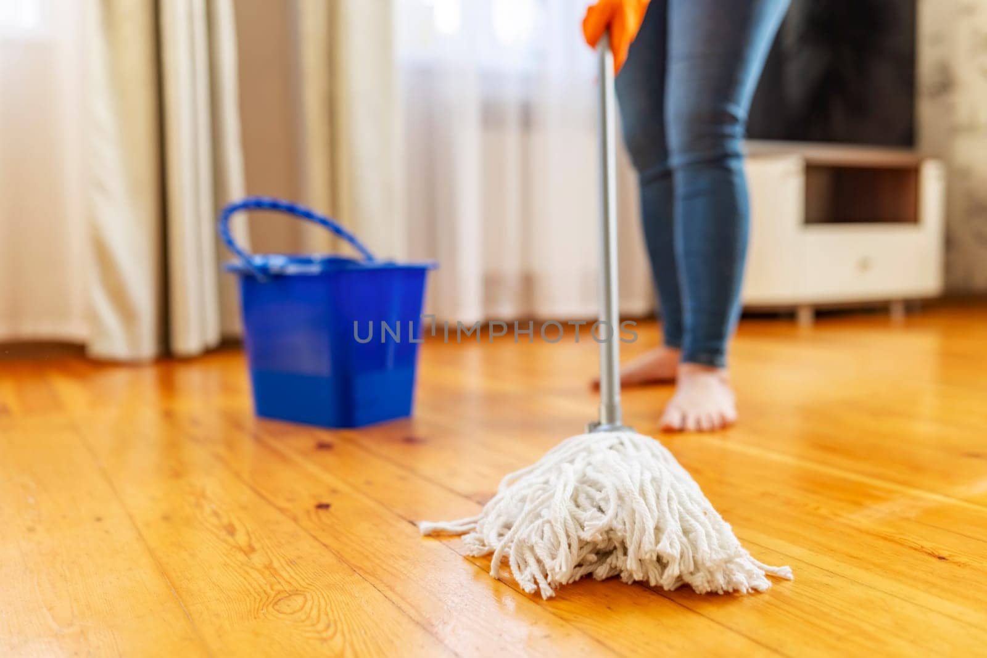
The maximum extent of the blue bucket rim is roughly 0.32 m.
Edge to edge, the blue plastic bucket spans 0.30 m.
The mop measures 0.27 m across.
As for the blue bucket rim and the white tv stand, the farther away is the white tv stand.
